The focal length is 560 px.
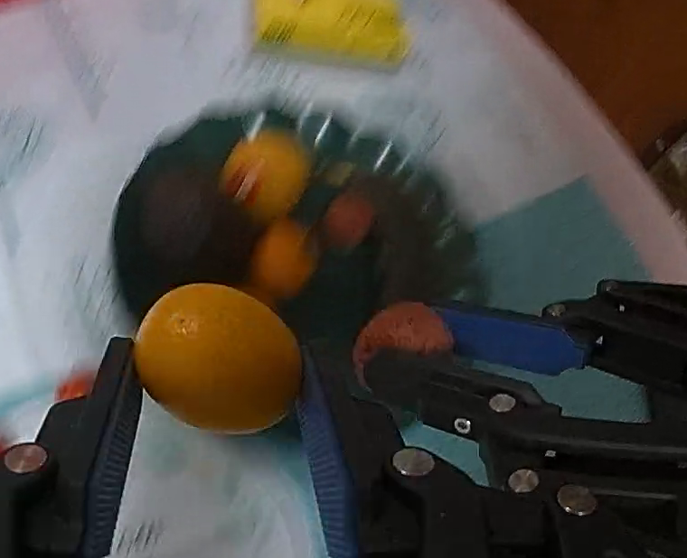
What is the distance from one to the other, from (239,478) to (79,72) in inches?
12.18

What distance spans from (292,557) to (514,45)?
0.55m

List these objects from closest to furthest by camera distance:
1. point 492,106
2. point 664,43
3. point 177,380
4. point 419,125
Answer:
point 177,380
point 419,125
point 492,106
point 664,43

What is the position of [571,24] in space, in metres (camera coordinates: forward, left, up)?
(1.654, -0.828, 0.818)

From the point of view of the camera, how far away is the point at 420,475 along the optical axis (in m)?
0.08

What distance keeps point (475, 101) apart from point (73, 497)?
0.49 metres

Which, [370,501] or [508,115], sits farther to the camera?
[508,115]

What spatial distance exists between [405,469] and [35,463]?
0.06 meters

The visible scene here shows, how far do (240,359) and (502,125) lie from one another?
1.477 ft

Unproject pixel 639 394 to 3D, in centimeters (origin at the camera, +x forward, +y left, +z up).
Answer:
(41.0, -25.0, -9.9)

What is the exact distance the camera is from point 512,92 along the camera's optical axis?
20.61 inches

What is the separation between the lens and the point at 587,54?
5.433 ft

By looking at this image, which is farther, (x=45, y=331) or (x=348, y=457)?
(x=45, y=331)

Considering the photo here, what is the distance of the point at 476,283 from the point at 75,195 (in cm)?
26.4

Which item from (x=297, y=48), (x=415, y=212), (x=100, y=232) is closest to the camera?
(x=100, y=232)

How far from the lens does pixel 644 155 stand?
5.243ft

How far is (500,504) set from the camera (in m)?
0.08

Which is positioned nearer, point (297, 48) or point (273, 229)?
point (273, 229)

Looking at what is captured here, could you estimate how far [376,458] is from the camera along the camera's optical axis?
0.09m

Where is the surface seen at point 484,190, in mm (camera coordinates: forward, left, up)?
(442, -117, 69)

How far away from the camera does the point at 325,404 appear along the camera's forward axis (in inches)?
3.90

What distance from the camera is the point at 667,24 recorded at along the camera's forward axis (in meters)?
1.39

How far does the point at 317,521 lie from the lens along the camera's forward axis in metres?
0.29
